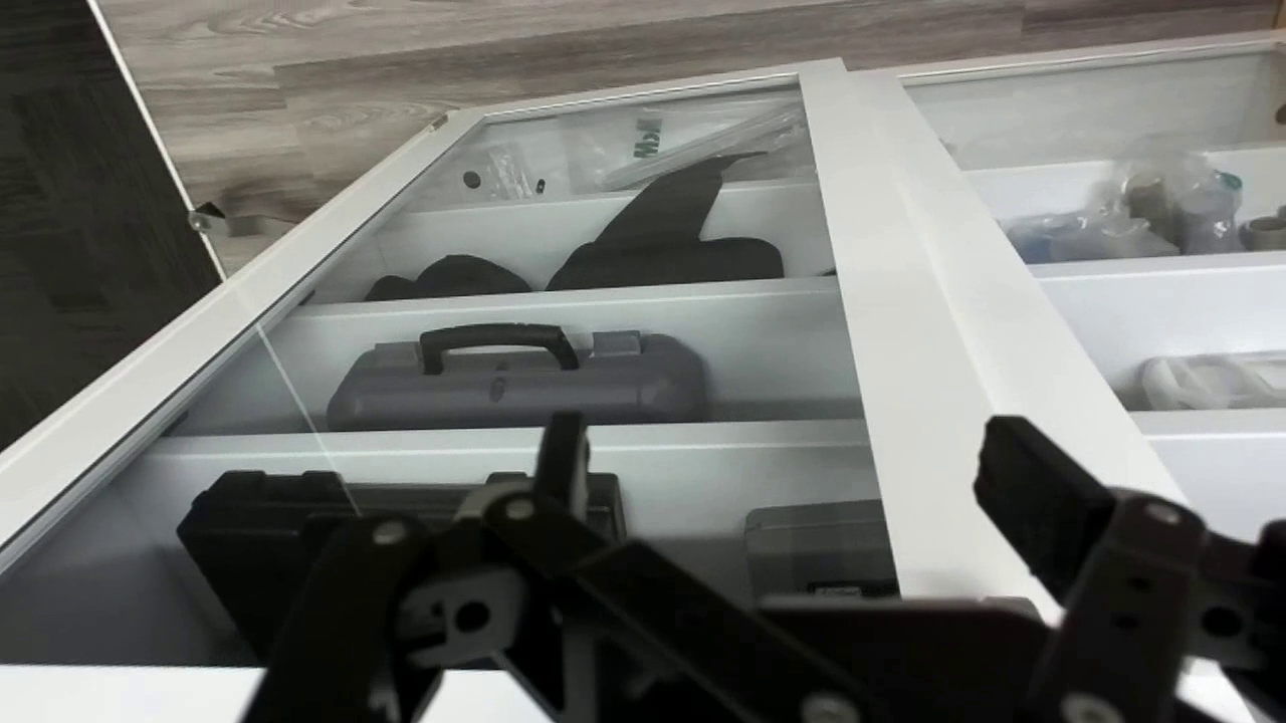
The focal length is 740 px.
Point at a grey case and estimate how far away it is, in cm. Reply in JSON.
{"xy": [413, 388], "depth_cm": 65.4}
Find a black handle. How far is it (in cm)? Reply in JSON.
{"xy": [475, 334], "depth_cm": 65.3}
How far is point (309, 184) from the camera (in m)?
1.456
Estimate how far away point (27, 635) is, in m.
0.467
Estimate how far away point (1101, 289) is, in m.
0.632
